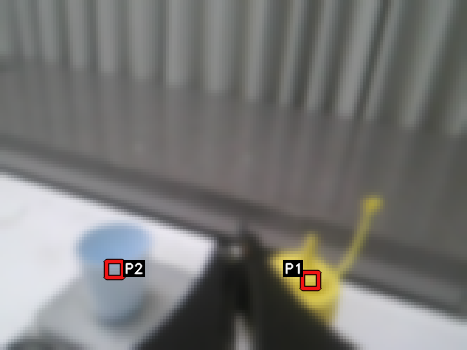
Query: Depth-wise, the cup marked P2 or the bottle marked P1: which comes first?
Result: the bottle
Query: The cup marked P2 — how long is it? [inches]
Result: 3.9 inches
